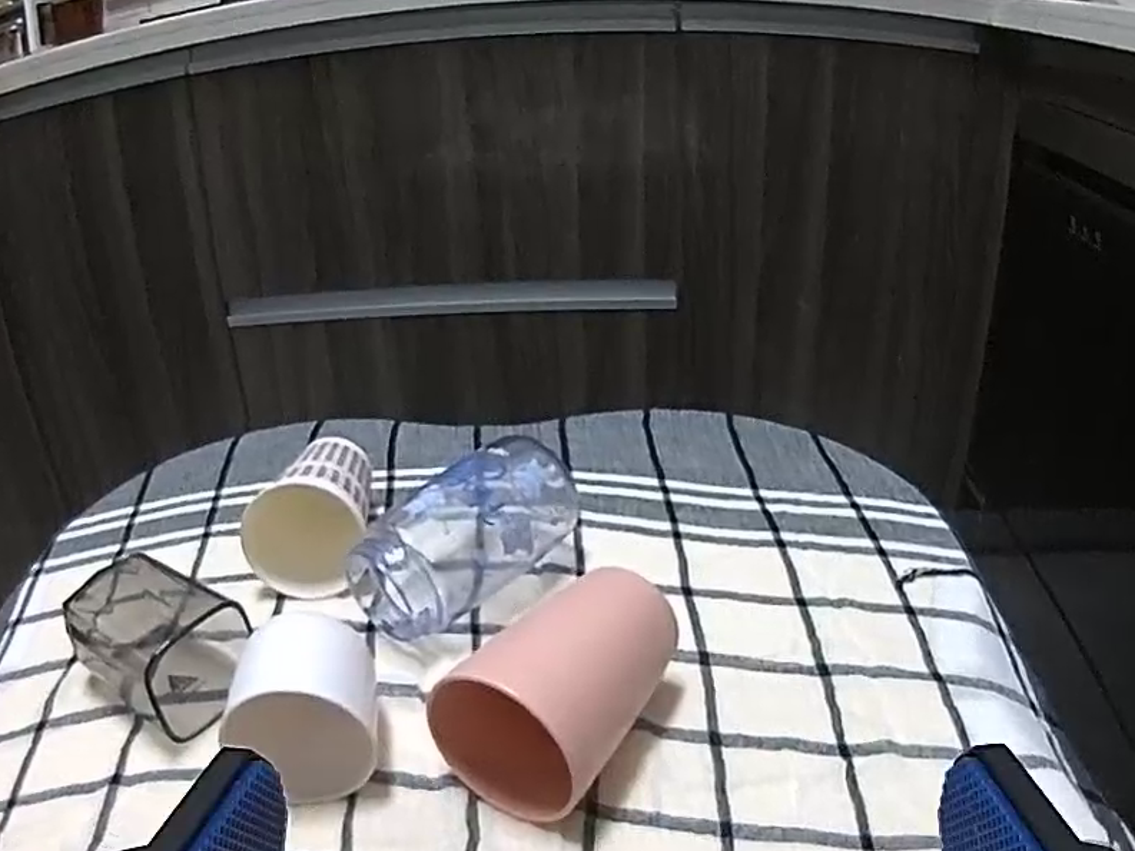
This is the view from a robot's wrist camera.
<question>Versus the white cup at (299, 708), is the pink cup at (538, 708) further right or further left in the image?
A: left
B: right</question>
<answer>B</answer>
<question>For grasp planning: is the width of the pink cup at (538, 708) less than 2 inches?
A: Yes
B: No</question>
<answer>B</answer>
